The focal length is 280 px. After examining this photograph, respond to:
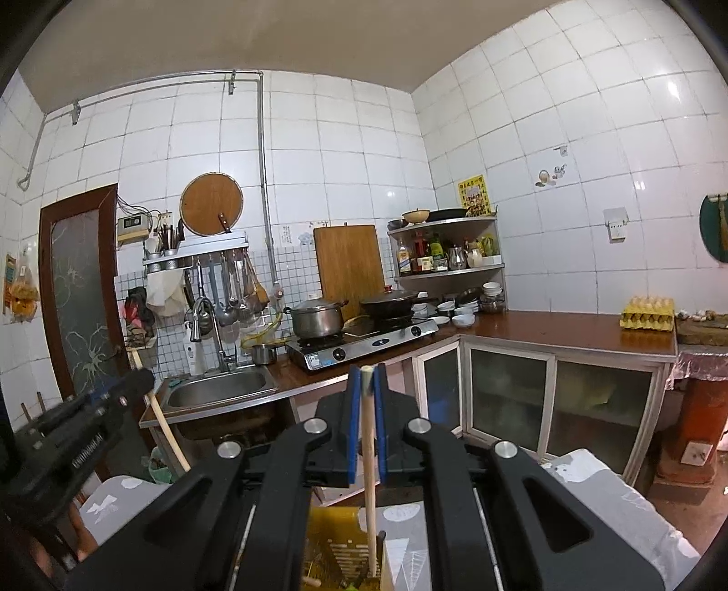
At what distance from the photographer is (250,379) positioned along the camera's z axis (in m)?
1.128

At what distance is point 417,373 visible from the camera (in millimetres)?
1272

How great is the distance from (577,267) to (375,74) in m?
2.004

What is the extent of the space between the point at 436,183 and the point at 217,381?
2041 millimetres

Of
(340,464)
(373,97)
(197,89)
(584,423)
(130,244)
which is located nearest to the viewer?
(340,464)

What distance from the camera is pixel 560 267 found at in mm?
1340

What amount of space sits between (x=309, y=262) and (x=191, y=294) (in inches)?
27.37

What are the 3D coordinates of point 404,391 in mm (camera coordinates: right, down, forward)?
(190, 451, 1306)

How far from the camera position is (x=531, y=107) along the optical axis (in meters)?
1.195

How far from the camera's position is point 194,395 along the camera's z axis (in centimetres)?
95.7

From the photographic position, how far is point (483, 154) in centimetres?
161.8

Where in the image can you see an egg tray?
(646, 312)

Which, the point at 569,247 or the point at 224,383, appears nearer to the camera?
the point at 224,383

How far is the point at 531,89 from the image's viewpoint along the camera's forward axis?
1136 millimetres

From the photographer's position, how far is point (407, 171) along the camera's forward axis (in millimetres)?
1978

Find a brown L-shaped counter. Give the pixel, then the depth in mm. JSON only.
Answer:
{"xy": [546, 328], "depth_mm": 1162}

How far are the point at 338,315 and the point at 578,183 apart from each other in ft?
4.871

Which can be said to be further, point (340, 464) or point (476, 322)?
point (476, 322)

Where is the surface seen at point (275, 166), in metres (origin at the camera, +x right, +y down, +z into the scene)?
(-0.539, -0.793, 1.493)
